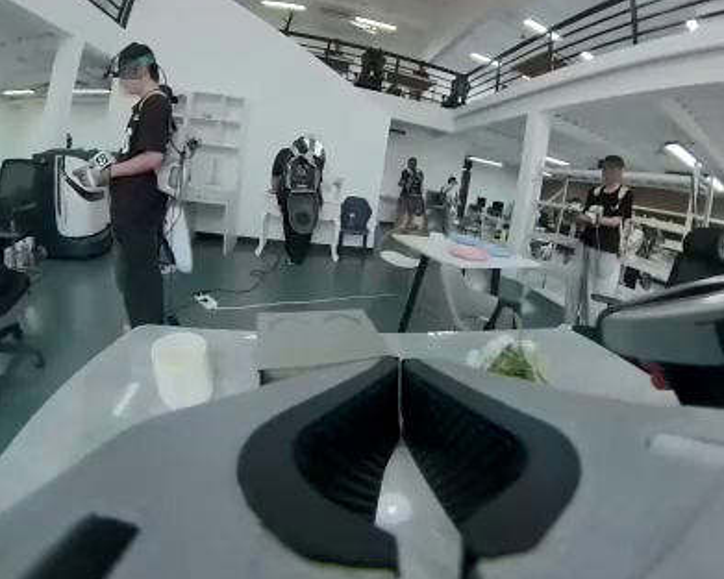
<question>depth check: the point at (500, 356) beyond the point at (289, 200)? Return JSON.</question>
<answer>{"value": false}</answer>
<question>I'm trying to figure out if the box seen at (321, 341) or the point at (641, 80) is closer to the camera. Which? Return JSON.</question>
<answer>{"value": "box seen at (321, 341)"}</answer>
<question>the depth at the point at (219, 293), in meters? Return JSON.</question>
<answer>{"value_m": 2.36}</answer>
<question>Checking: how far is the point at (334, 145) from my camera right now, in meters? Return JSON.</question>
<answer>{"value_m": 3.42}</answer>
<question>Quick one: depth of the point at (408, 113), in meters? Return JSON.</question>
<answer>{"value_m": 4.70}</answer>
